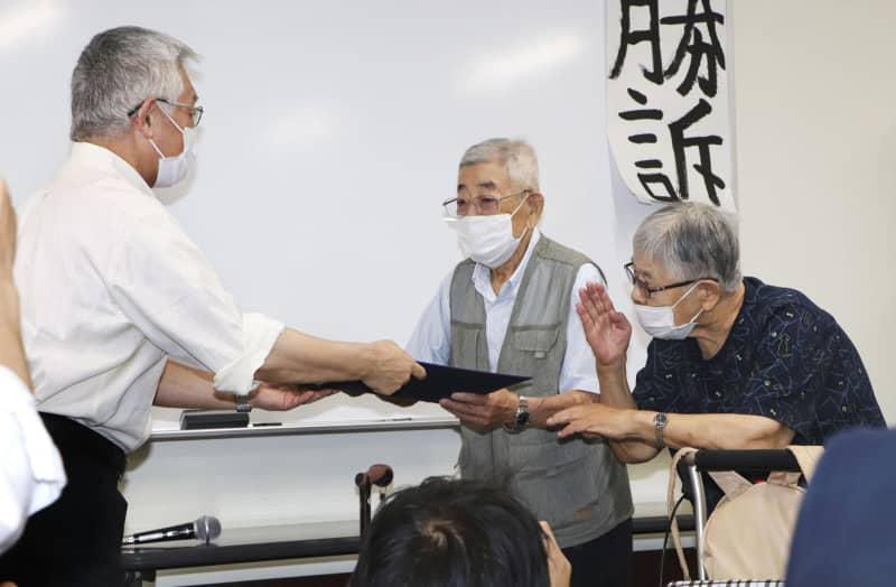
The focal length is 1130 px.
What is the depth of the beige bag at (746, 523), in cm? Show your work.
Edges: (673, 458), (821, 457)
Actual size: about 23.9 cm
Apparent size = sqrt((821 - 673)^2 + (458 - 457)^2) = 148 px
Distance = focal length * actual size / apparent size = 1130 * 23.9 / 148 = 182.5 cm
